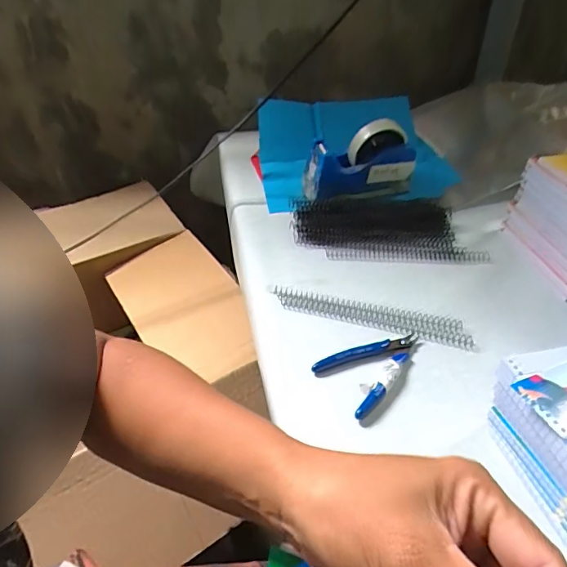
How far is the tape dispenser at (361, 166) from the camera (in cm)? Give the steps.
Edges: (304, 169), (415, 152)
Actual span across the view ~ 16.5 cm
Span in the image = sqrt((415 - 304)**2 + (169 - 152)**2) = 112 px
Focal length ~ 460 px
Distance from the camera = focal length * actual span / span in the image = 460 * 16.5 / 112 = 67.8 cm
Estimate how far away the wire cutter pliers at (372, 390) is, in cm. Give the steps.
Edges: (311, 370), (417, 337)
Actual span across the view ~ 10.9 cm
Span in the image = sqrt((417 - 311)**2 + (370 - 337)**2) = 111 px
Distance from the camera = focal length * actual span / span in the image = 460 * 10.9 / 111 = 45.2 cm
